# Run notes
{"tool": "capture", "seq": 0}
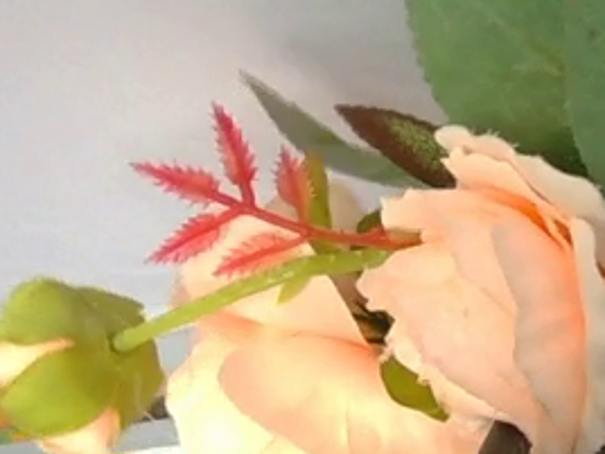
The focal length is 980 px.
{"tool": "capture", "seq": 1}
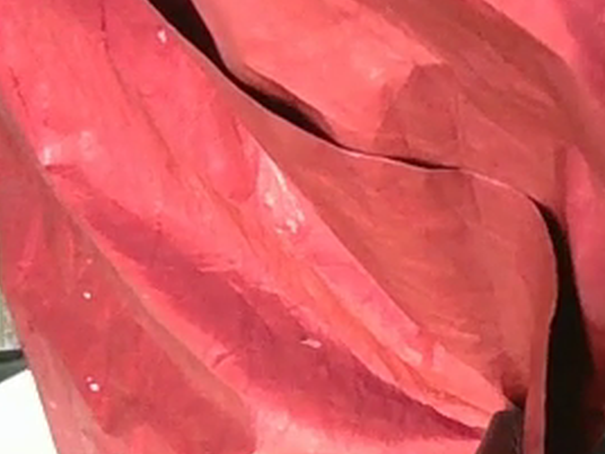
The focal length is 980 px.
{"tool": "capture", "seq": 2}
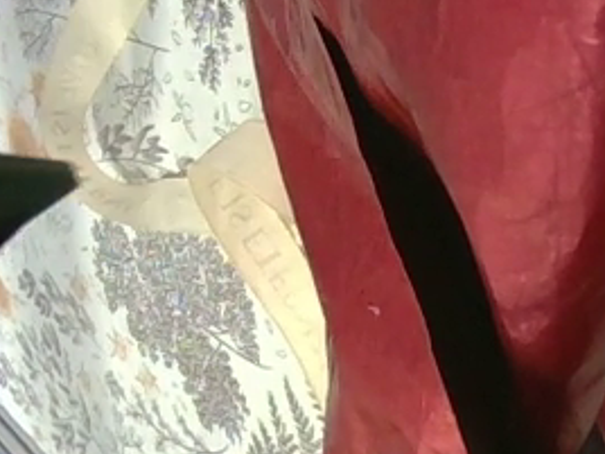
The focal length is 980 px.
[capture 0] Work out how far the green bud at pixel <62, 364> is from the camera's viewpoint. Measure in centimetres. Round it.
15 cm

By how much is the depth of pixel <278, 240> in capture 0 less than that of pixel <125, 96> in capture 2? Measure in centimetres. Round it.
32 cm

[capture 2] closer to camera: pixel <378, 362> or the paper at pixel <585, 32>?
the paper at pixel <585, 32>

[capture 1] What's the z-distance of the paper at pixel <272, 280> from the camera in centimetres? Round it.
18 cm

